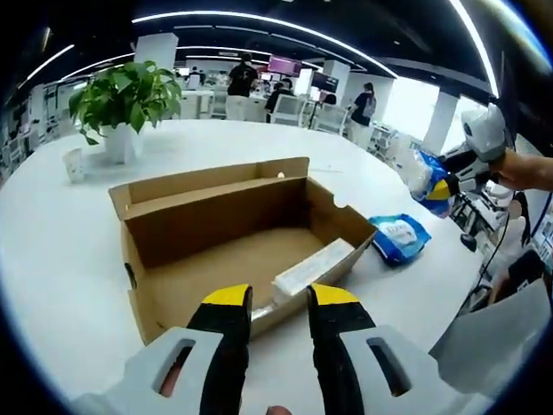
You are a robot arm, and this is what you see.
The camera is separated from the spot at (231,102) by 244.9 cm.
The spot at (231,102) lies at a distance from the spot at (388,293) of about 292.0 cm.
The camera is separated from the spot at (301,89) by 428.0 cm.
